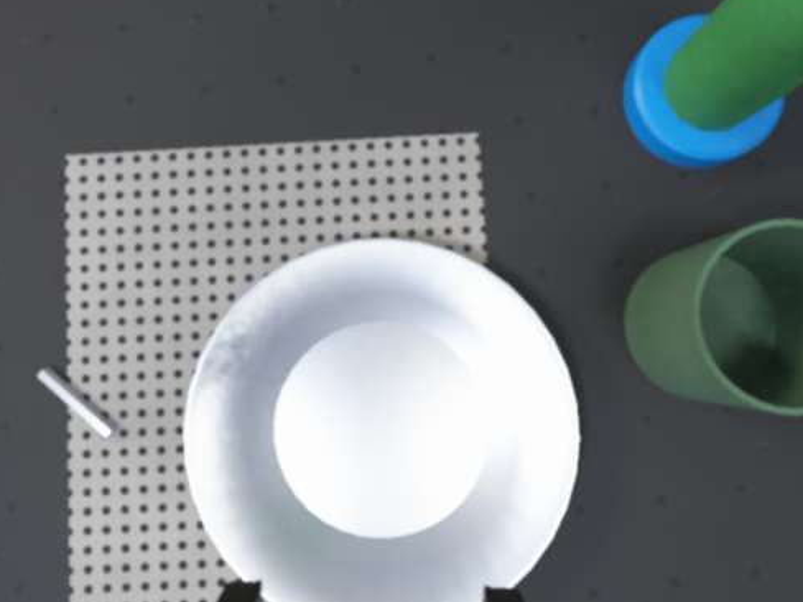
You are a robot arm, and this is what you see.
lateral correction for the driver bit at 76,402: left
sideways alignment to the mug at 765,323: right by 9.1 inches
